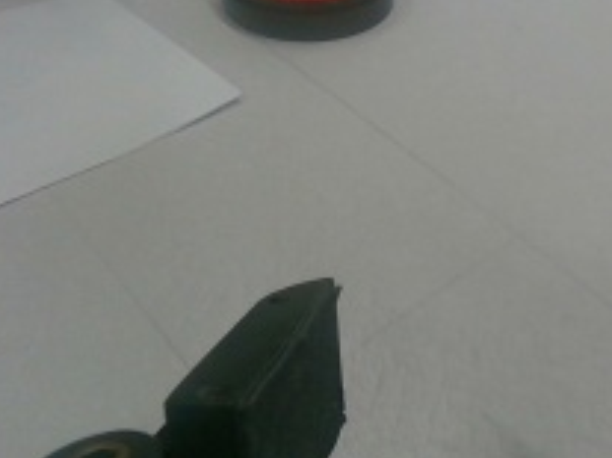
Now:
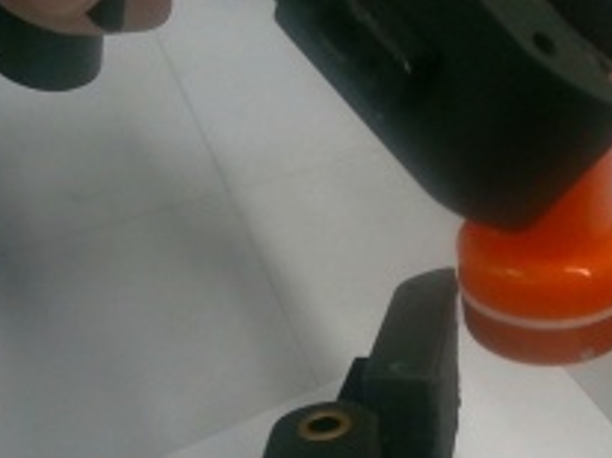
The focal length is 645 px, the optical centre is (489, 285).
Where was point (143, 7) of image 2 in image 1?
out of view
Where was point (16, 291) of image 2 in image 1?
out of view
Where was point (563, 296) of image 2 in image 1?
out of view
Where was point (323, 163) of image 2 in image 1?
out of view
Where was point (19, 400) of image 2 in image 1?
out of view
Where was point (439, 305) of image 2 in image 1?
on the gripper
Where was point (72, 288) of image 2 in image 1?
out of view
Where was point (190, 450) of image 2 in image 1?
out of view
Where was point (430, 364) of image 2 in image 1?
on the gripper
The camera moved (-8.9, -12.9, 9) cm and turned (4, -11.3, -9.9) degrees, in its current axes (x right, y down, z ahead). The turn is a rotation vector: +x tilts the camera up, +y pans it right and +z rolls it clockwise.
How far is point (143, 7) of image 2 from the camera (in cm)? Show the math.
In image 1: out of view, so can't triangulate
Depth ~ 13.0 cm
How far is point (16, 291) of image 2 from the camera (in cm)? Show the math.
In image 1: out of view, so can't triangulate
Depth ~ 19.3 cm
